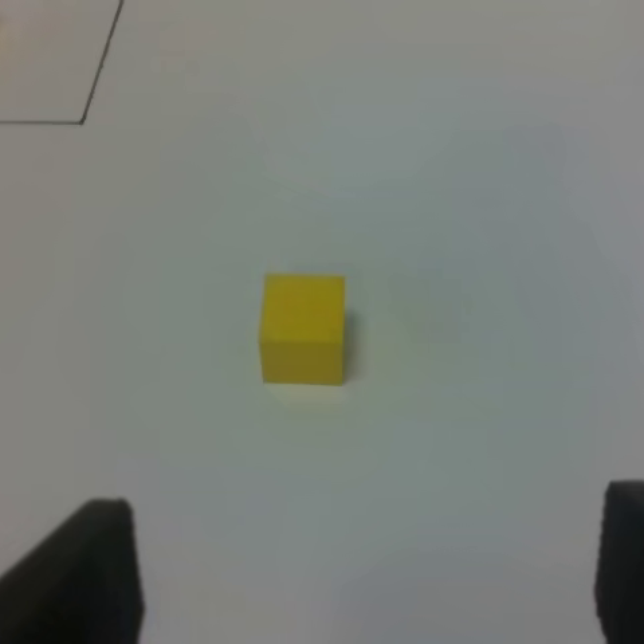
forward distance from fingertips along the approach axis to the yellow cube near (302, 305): 26.5 cm
